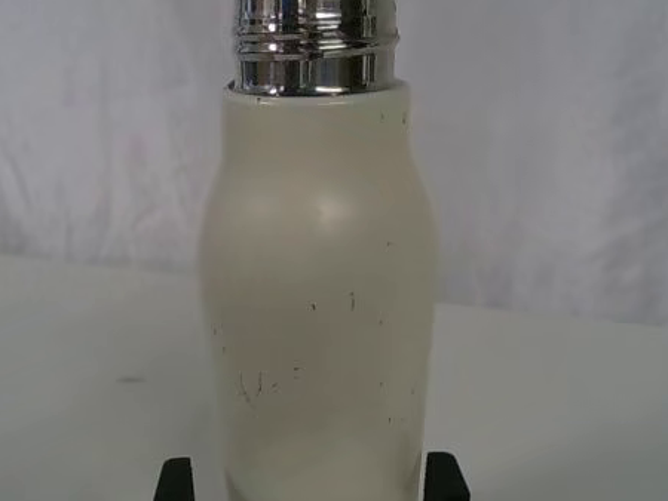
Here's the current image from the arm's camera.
the spot at column 489, row 37 camera range = 18 inches
depth reading for the thermos seen at column 316, row 322 = 5 inches
the spot at column 502, row 483 depth estimate = 12 inches
nearer to lens (the spot at column 98, row 95 / the spot at column 269, row 494) = the spot at column 269, row 494
